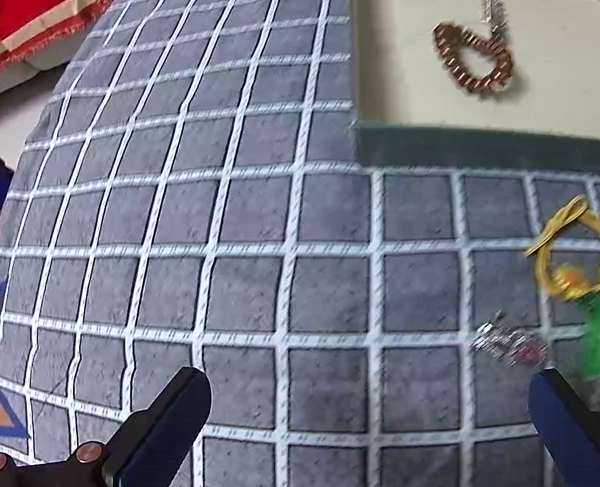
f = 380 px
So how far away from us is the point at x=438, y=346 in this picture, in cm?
Around 14.9 cm.
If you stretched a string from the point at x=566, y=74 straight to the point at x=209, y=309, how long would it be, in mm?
The distance is about 253 mm.
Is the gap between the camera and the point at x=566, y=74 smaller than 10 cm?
No.
